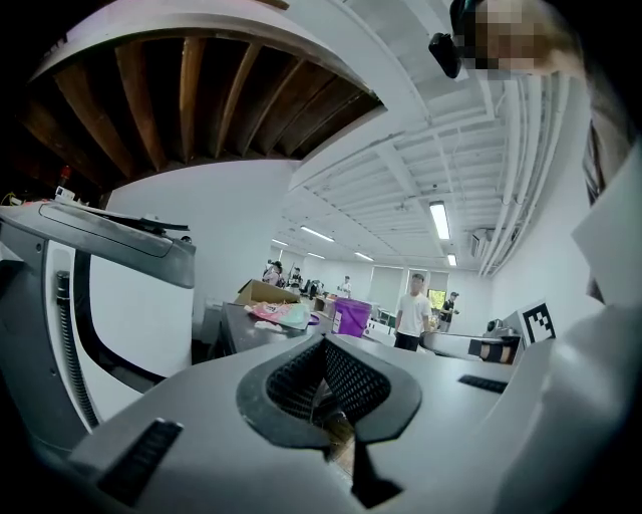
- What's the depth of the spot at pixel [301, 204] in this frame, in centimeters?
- About 307.6 cm
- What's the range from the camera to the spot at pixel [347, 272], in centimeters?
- About 443.0 cm
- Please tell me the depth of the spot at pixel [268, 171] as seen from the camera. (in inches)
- About 61.4 in
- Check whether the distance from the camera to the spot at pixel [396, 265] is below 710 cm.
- Yes
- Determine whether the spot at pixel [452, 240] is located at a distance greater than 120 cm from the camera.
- Yes
